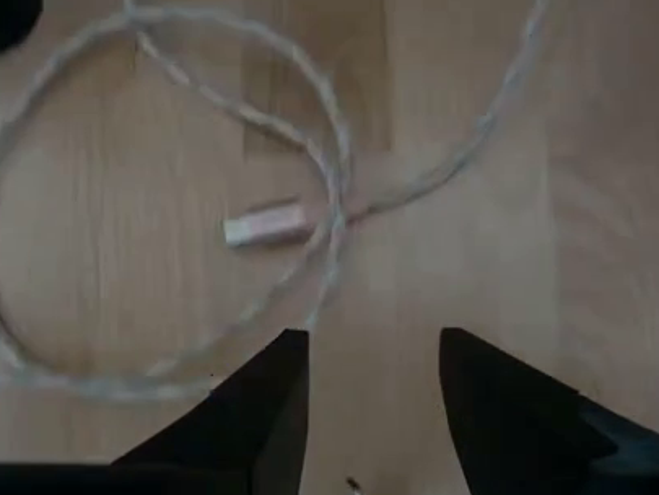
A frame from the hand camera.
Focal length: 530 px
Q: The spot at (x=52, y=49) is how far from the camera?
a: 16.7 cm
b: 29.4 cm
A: a
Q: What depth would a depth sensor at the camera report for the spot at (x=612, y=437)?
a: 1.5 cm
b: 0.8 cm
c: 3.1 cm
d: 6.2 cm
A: d
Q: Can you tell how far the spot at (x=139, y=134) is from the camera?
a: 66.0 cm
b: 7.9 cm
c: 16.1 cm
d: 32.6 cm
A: c
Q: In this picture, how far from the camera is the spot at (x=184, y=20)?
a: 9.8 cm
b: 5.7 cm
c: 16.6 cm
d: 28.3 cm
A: c
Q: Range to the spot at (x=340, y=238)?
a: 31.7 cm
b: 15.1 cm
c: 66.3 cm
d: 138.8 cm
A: b
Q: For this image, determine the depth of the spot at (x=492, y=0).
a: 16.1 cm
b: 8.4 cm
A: a
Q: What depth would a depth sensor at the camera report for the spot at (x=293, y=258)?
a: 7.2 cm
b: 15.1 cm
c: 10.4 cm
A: b
